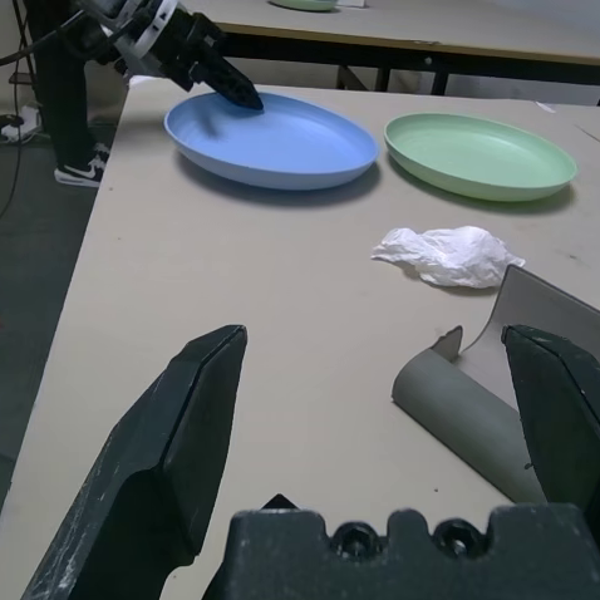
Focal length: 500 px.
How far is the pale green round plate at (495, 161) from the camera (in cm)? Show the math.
Actual span ~ 18.4 cm
Opposite edges: (386, 139), (573, 177)
Span in the image = sqrt((573 - 386)**2 + (177 - 139)**2) = 191 px
Depth = focal length * actual span / span in the image = 500 * 18.4 / 191 = 48.2 cm
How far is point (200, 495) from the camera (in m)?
0.091
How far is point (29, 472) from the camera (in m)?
0.186
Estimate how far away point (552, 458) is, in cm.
9.7
